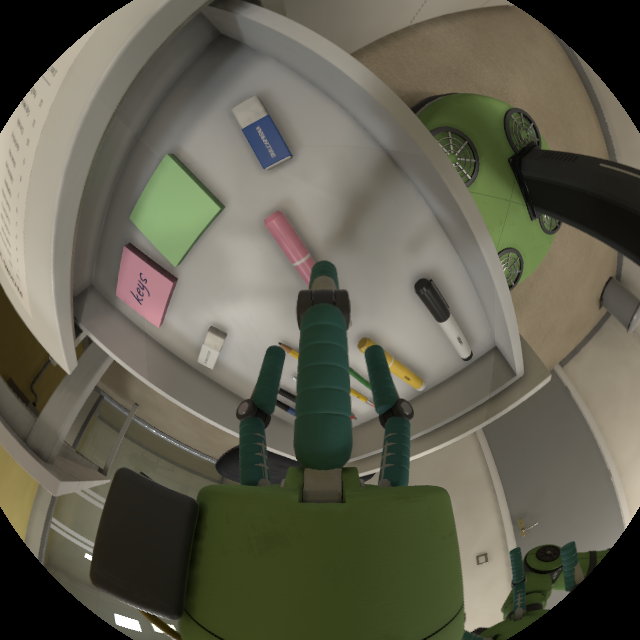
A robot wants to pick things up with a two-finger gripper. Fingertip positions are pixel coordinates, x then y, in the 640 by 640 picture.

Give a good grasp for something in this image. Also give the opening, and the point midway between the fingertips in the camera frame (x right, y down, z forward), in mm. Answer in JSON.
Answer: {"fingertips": [[433, 333], [460, 313]], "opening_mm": 38, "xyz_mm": [139, 3, 216]}

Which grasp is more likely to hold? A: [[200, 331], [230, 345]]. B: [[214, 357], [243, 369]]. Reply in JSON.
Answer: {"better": "A", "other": "finger_hits_object"}

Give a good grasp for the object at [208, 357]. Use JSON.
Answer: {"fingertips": [[196, 338], [228, 354]]}

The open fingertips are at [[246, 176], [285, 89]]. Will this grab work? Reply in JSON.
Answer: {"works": false, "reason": "slips"}

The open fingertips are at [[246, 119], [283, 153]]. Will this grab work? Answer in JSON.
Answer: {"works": false, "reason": "too_narrow"}

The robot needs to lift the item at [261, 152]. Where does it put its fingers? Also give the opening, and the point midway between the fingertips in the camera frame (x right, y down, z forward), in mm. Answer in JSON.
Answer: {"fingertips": [[237, 147], [290, 119]], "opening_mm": 45, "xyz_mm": [-42, -139, 121]}

